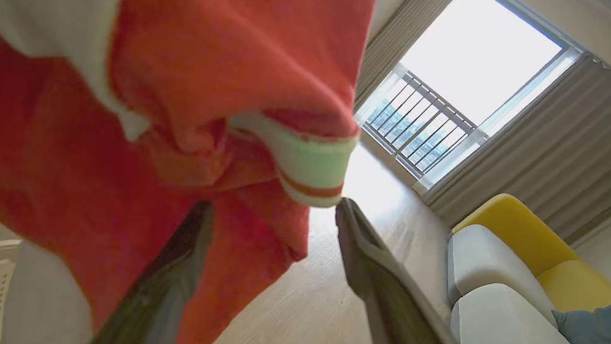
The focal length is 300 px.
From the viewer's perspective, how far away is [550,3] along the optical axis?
283.0 cm

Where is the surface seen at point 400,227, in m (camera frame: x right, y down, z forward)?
(0.652, 0.387, 2.214)

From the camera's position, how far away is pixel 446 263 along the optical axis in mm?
2274

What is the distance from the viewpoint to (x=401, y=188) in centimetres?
326.0

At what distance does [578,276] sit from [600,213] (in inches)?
48.71

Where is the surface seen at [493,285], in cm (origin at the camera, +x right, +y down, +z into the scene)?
(87.0, 52.8, 152.6)

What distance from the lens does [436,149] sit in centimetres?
358.8

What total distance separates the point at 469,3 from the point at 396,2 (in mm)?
750

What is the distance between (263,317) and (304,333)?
143 millimetres

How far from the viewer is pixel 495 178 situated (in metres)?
3.227

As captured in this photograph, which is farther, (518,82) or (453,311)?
(518,82)

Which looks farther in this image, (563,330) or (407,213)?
(407,213)

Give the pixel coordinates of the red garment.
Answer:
[137,85]

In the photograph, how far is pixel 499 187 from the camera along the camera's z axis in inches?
126.68

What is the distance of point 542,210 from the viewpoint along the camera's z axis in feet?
10.131

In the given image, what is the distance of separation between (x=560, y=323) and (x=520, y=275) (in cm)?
29.1

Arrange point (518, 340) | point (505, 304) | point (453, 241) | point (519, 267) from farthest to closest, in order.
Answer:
1. point (453, 241)
2. point (519, 267)
3. point (505, 304)
4. point (518, 340)

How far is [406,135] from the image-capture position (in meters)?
3.704
